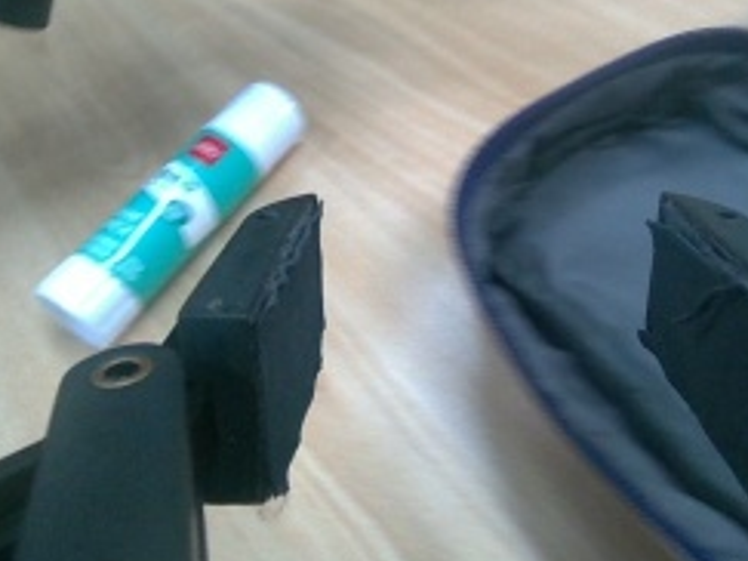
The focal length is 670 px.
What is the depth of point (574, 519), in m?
0.148
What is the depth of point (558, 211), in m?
0.194
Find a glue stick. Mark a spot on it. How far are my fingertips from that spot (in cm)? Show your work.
Where the fingertips would meet: at (482, 245), depth ~ 11.2 cm
Glue stick: at (112, 275), depth ~ 18.5 cm
Ahead = object depth - fingertip depth = 18.5 - 11.2 = 7.3 cm
Right of the fingertips ~ -9.7 cm
Down from the fingertips ~ 1.3 cm
Straight-line distance = sqrt(ahead**2 + right**2 + down**2) = sqrt(7.3**2 + (-9.7)**2 + 1.3**2) = 12.2 cm
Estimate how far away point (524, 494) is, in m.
0.153
